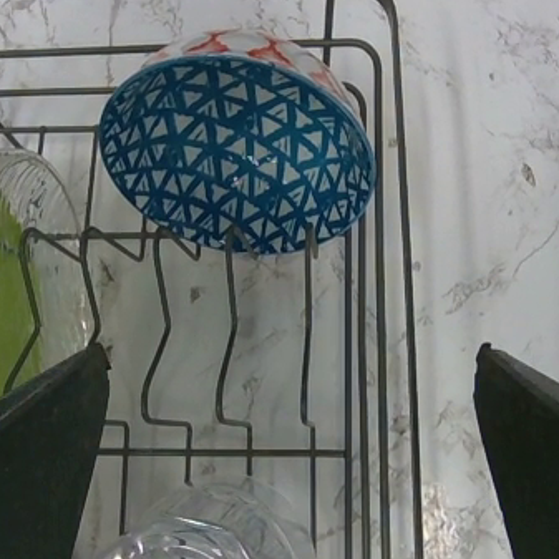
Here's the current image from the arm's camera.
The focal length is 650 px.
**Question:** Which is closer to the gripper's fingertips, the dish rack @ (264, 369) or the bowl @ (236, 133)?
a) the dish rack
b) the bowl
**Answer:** b

